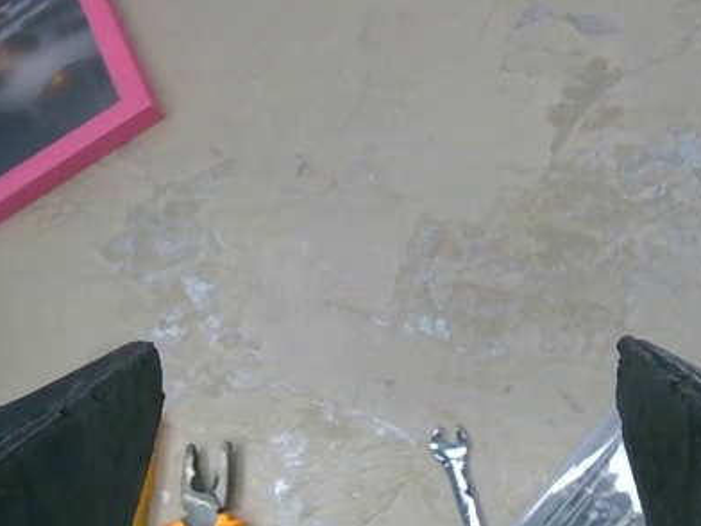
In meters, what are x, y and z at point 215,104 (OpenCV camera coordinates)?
(-0.100, -0.119, 0.582)

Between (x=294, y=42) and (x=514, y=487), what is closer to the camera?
(x=514, y=487)

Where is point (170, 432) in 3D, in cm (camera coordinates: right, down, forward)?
(-11.2, 10.5, 49.9)

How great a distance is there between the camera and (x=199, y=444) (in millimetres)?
490

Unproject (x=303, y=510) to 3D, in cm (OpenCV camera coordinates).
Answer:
(-2.6, 14.1, 45.4)

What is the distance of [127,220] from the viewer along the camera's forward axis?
57.0cm

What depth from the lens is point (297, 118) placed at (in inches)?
21.77

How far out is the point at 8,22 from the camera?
0.677m

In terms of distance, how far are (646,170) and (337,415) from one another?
237 mm

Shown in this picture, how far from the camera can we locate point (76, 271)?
0.568 metres

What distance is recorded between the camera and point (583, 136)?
0.478 meters

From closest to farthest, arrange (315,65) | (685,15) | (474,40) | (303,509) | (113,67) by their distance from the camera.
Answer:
(303,509) < (685,15) < (474,40) < (315,65) < (113,67)

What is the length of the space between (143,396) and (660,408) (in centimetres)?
8.7

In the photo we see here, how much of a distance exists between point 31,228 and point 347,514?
32.8 centimetres

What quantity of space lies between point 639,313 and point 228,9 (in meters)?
0.392

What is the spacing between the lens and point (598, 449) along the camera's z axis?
1.241 ft

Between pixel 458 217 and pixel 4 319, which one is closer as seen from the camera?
pixel 458 217

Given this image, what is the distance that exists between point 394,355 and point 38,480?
14.82 inches

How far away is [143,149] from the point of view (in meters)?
0.588

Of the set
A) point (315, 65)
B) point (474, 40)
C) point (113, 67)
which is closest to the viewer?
point (474, 40)

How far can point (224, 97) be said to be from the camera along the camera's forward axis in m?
0.582

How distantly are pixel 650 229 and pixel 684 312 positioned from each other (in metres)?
0.052

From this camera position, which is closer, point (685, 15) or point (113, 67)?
point (685, 15)
